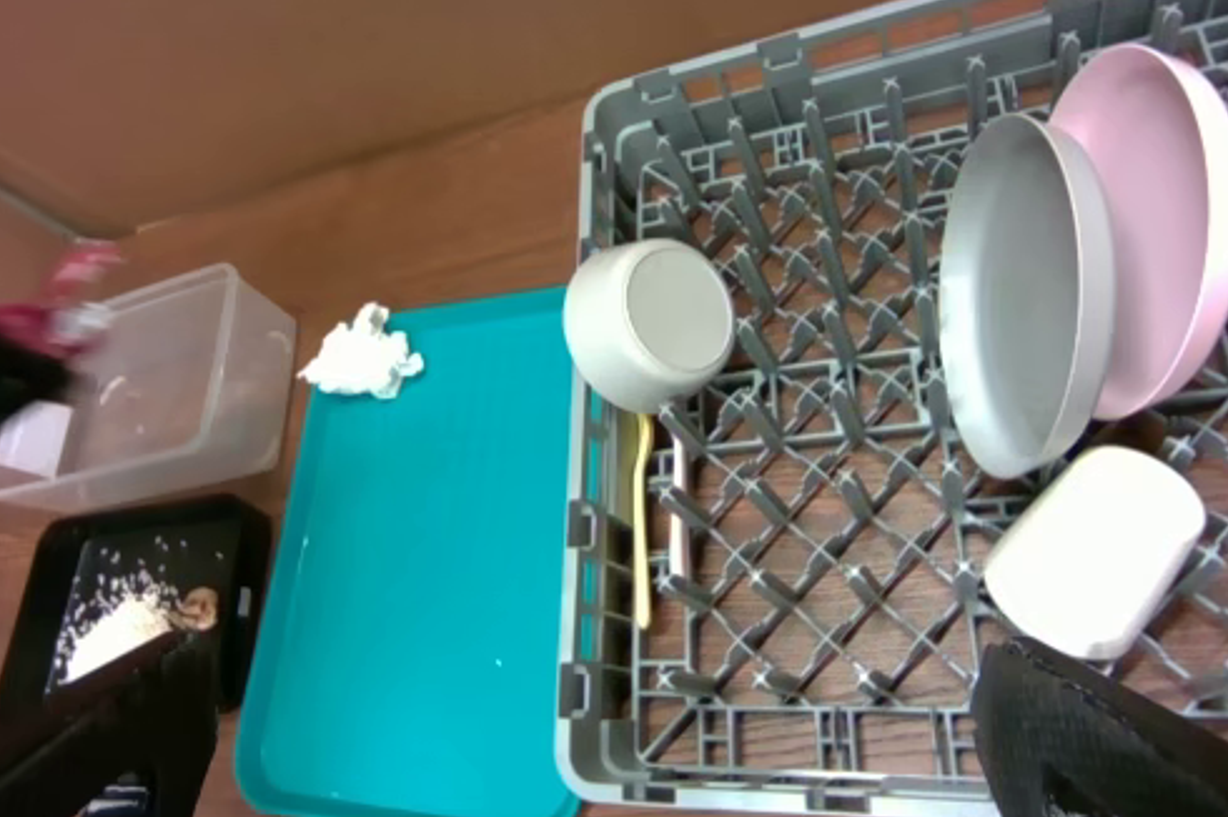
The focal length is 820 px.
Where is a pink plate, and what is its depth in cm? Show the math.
Location: (1144, 116)
Edge pixels: (1132, 46), (1184, 385)
Apparent size = √((1184 - 1132)² + (385 - 46)²) = 343 px
Real size ≈ 16.1 cm
Depth = focal length · real size / apparent size = 820 · 16.1 / 343 = 38.5 cm
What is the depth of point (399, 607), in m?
0.64
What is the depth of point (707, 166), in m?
0.66
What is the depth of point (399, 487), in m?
0.68
